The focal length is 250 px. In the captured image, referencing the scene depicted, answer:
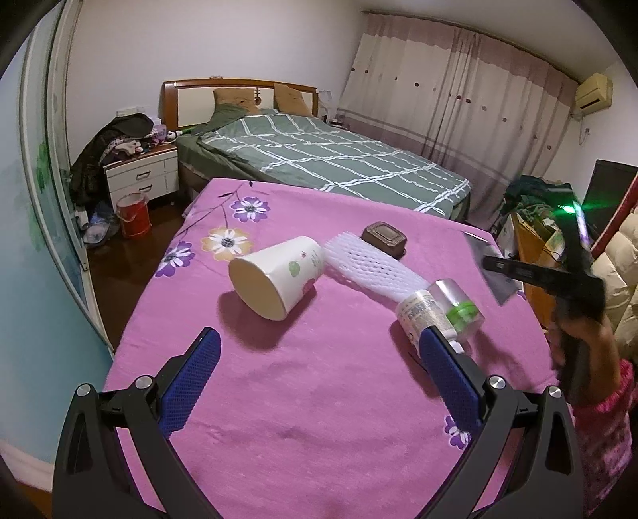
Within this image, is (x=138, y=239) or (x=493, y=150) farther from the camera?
(x=493, y=150)

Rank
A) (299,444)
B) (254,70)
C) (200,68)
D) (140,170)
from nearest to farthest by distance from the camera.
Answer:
(299,444), (140,170), (200,68), (254,70)

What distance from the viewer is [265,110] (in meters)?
2.102

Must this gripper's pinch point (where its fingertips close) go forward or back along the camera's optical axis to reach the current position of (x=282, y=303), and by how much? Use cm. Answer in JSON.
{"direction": "forward", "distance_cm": 8.7}

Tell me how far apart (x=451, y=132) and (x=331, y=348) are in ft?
10.607

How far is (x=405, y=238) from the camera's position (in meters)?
0.376

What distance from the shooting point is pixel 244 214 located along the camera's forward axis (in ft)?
1.269

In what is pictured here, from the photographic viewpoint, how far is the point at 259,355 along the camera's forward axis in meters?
0.214

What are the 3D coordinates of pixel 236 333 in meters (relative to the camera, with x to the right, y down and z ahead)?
(-0.079, 0.070, 0.228)

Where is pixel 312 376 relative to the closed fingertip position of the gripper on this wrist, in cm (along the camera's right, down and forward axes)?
(-0.3, 6.8, 7.7)

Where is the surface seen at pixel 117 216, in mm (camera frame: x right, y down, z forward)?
(-1464, -342, 1341)

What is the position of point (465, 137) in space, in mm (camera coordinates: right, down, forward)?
(1836, -1540, 2323)

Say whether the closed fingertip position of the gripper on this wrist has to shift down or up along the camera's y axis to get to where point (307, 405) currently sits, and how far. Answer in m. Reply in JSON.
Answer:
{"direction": "down", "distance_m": 0.087}

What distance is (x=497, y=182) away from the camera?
2240mm

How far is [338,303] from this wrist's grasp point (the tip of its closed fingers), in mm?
156

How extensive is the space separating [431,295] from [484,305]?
14.4cm

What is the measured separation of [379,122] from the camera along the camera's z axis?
2.935 m

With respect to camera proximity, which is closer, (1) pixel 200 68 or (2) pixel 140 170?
(2) pixel 140 170

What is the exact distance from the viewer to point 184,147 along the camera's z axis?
4.938 feet

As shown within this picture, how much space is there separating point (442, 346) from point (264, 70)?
2.910 meters

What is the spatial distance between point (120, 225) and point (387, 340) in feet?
6.299

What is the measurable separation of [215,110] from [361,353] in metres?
2.305

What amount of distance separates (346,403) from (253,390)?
0.270 feet

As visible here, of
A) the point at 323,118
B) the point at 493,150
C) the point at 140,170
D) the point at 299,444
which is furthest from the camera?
the point at 323,118

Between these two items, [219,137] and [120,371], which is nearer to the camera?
[120,371]

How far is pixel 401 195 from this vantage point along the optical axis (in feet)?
3.662

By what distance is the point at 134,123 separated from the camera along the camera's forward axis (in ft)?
3.941
